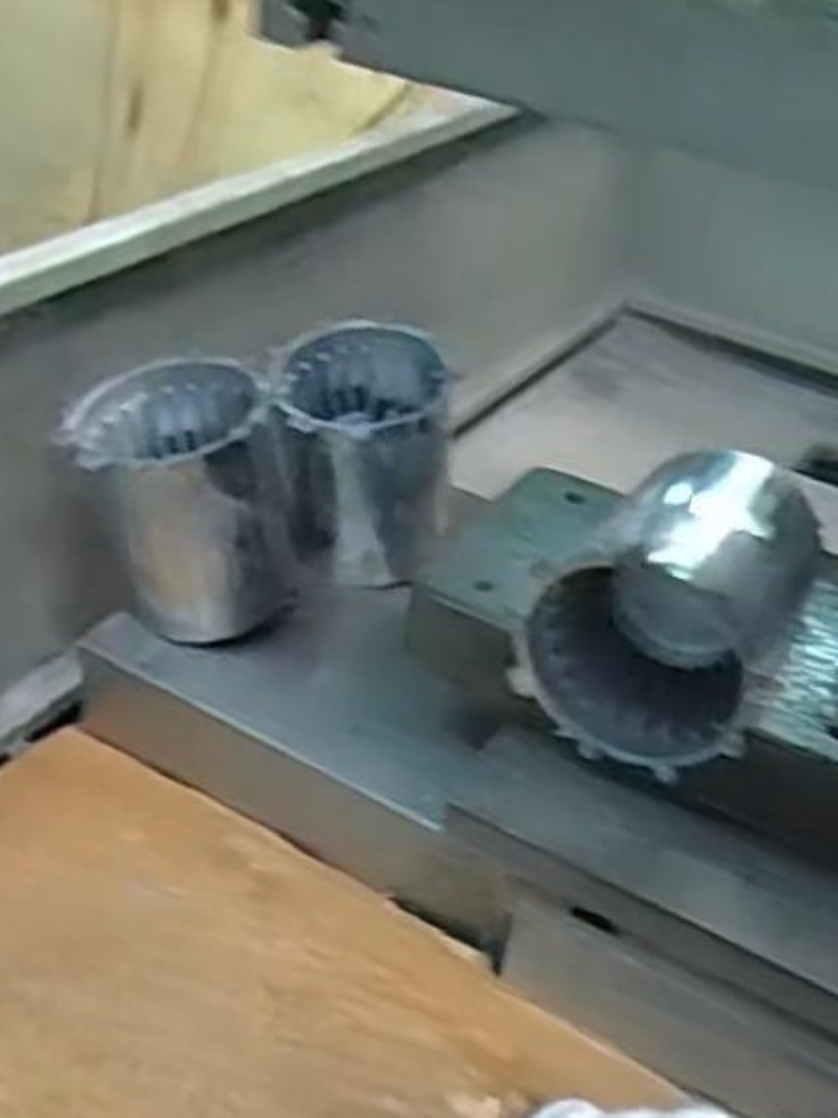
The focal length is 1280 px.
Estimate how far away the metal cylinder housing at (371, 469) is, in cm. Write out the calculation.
Edges: (359, 319), (359, 588)
True size ≈ 14.2 cm
Size in pixels = 588 - 319 = 269 px
Depth = focal length · true size / size in pixels = 1280 · 14.2 / 269 = 67.6 cm
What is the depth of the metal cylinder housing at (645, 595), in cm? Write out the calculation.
Edges: (747, 452), (594, 758)
True size ≈ 14.1 cm
Size in pixels = √((747 - 594)² + (758 - 452)²) = 342 px
Depth = focal length · true size / size in pixels = 1280 · 14.1 / 342 = 52.8 cm
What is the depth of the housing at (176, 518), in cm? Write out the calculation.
Edges: (136, 366), (262, 628)
True size ≈ 14.5 cm
Size in pixels = √((262 - 136)² + (628 - 366)²) = 291 px
Depth = focal length · true size / size in pixels = 1280 · 14.5 / 291 = 63.8 cm
